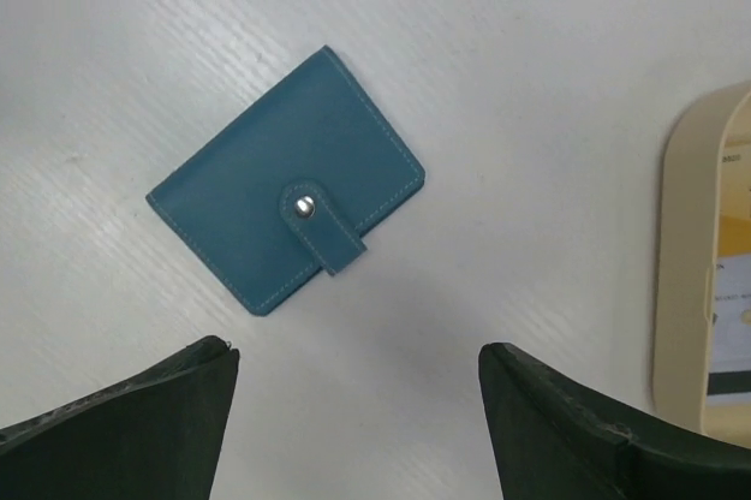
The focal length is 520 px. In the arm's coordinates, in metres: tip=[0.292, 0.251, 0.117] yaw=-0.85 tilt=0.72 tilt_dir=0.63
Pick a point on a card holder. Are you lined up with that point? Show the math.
Card holder: at (272, 203)
Spot straight below the gripper: (341, 288)
Gap right in the picture ≈ -0.032 m
Gap up in the picture ≈ 0.041 m
Picture right, in the arm's axes = (cos(yaw), sin(yaw)) = (cos(-0.85), sin(-0.85)) = (0.660, -0.751)
Picture up, in the arm's axes = (-sin(yaw), cos(yaw)) = (0.751, 0.660)
Move = gap right × picture right + gap up × picture up = -0.032 × (0.660, -0.751) + 0.041 × (0.751, 0.660) = (0.010, 0.051) m
New position = tip + move = (0.292, 0.251) + (0.010, 0.051) = (0.302, 0.302) m
Distance to move = √(0.010² + 0.051²) = 0.052 m
Lined up (within 0.02 m)? 0.052 ≥ 0.02, so no
